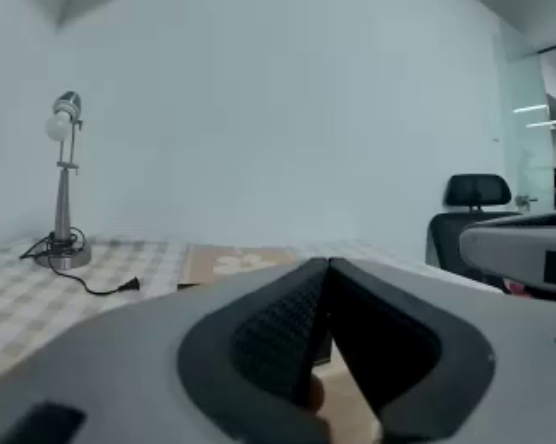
When the spot at pixel (469, 102) and the spot at pixel (331, 183) are compared by distance to the camera, the closer is the spot at pixel (331, 183).
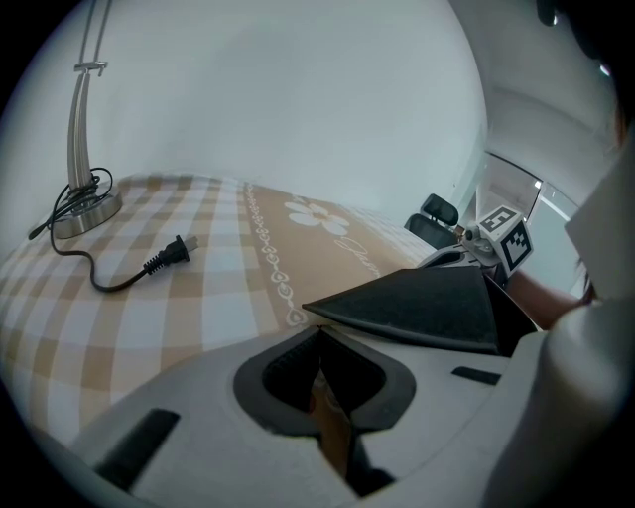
When the spot at pixel (205, 176) and the spot at pixel (419, 141) are compared by distance to the camera, the closer is the spot at pixel (205, 176).
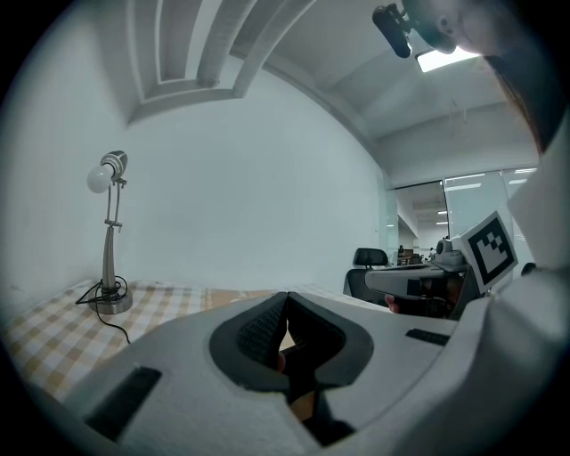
When the spot at pixel (388, 203) and the spot at pixel (366, 177) are compared by distance to the camera, the closer is the spot at pixel (366, 177).
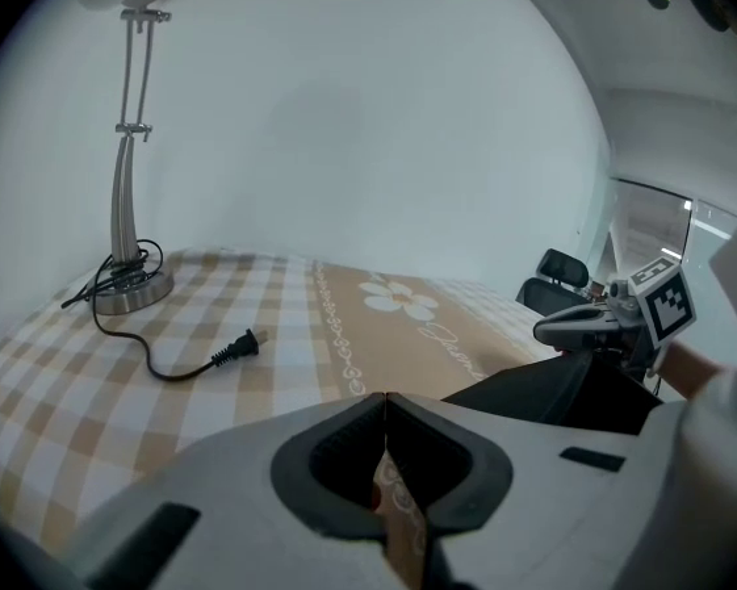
When the spot at pixel (298, 214) and the spot at pixel (283, 408) are compared by distance to the camera, the closer is the spot at pixel (283, 408).
